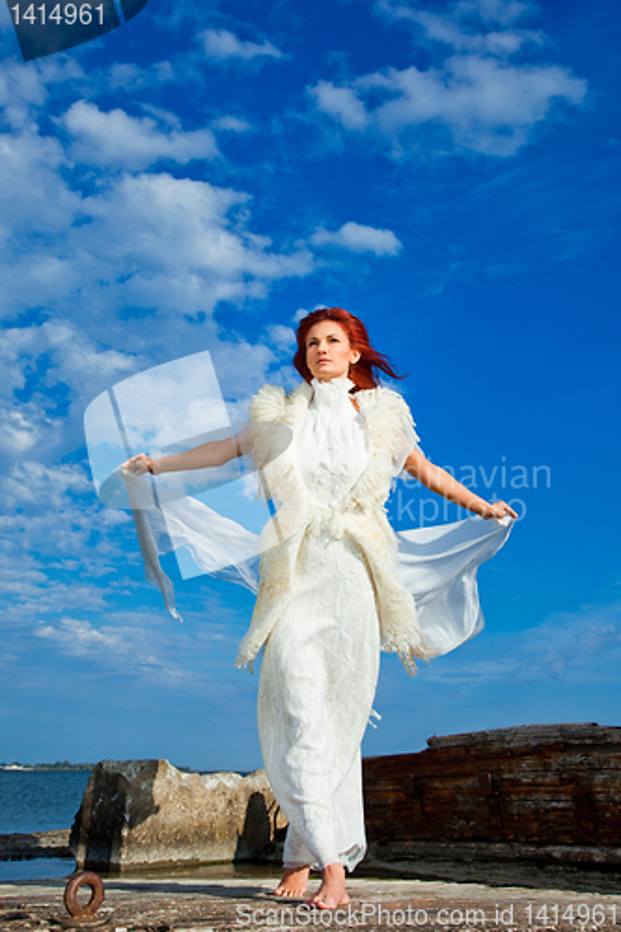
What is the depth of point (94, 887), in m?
1.94
